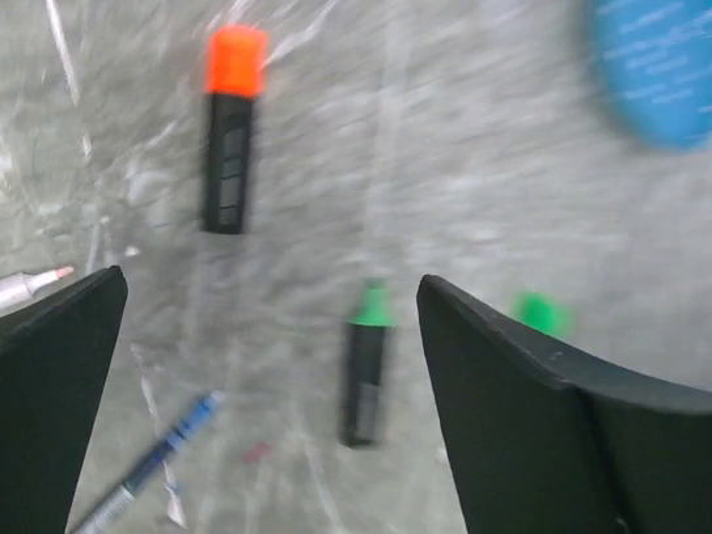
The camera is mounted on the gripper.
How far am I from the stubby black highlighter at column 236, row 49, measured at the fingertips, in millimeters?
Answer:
159
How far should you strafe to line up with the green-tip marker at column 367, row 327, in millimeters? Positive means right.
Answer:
+49
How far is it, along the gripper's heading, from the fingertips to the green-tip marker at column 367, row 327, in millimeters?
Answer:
61
